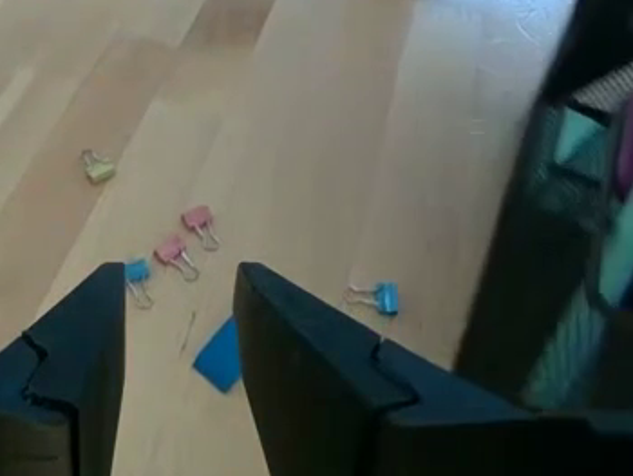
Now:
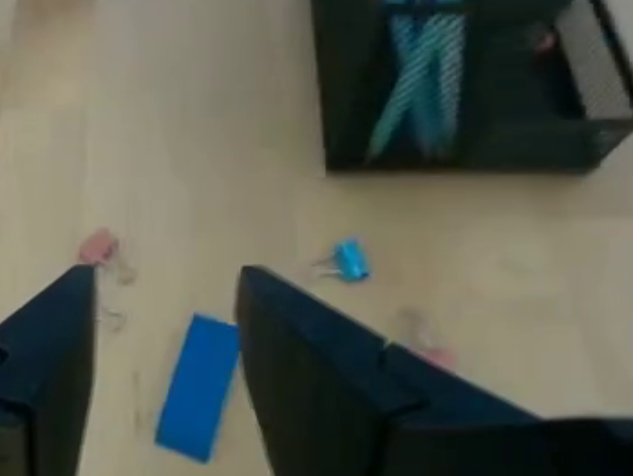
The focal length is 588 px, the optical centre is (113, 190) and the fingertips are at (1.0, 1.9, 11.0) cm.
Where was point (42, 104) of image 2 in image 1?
[191, 100]
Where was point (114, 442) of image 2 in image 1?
[163, 358]
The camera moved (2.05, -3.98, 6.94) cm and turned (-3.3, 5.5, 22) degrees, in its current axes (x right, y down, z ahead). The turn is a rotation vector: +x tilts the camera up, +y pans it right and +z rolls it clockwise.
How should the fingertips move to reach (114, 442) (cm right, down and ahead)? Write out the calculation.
Same point in image 1: (163, 358)
Lens distortion: small
Corrected for the turn = (163, 358) rotated by (3.3, -5.5, -22) degrees = (159, 302)
Parallax in y = 302 - 442 = -140 px
Pixels from centre = 302 - 190 = 112 px
Depth = (focal length * move down - pixels from centre * move ahead) / parallax = (588 * (-3.98) - 112 * 6.94) / (-140) = (-2340.24 - 777.28) / (-140) = -3117.52 / (-140) = 22.3 cm
Right of the camera = (x - centre x) * depth / focal length = (114 - 113) * 22.3 / 588 = 0.0 cm
Down from the camera = (y - centre y) * depth / focal length = (442 - 190) * 22.3 / 588 = 9.6 cm
From the fingertips = (right, down, depth) - fingertips = (0.0, 9.6, 22.3) - (1.0, 1.9, 11.0) = (-1.0, 7.7, 11.3) cm
Between the fingers? no
